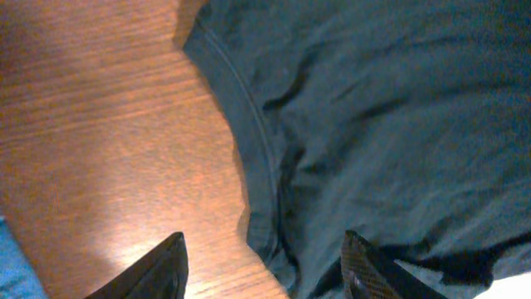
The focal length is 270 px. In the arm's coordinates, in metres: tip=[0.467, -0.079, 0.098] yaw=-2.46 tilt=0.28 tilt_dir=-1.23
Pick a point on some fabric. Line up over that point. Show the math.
Fabric: at (13, 261)
Going straight down, the gripper lands at: (251, 168)
Error right in the picture ~ -0.160 m
Error up in the picture ~ -0.059 m
Picture right, in the arm's axes = (cos(yaw), sin(yaw)) = (cos(-2.46), sin(-2.46)) = (-0.777, -0.630)
Picture up, in the arm's axes = (-sin(yaw), cos(yaw)) = (0.630, -0.777)
Move = error right * picture right + error up * picture up = -0.160 * (-0.777, -0.630) + (-0.059) * (0.630, -0.777) = (0.087, 0.147) m
Target = tip + move = (0.467, -0.079) + (0.087, 0.147) = (0.554, 0.068) m
Distance to move = sqrt(0.087**2 + 0.147**2) = 0.171 m
Lined up to begin with (within 0.02 m)? 0.171 >= 0.02, so no
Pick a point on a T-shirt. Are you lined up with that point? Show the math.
T-shirt: at (371, 90)
Going straight down, the gripper lands at: (251, 168)
Error right in the picture ~ 0.087 m
Error up in the picture ~ 0.057 m
Picture right, in the arm's axes = (cos(yaw), sin(yaw)) = (cos(-2.46), sin(-2.46)) = (-0.777, -0.630)
Picture up, in the arm's axes = (-sin(yaw), cos(yaw)) = (0.630, -0.777)
Move = error right * picture right + error up * picture up = 0.087 * (-0.777, -0.630) + 0.057 * (0.630, -0.777) = (-0.032, -0.099) m
Target = tip + move = (0.467, -0.079) + (-0.032, -0.099) = (0.435, -0.178) m
Distance to move = sqrt((-0.032)**2 + (-0.099)**2) = 0.104 m
Lined up (within 0.02 m)? 0.104 >= 0.02, so no
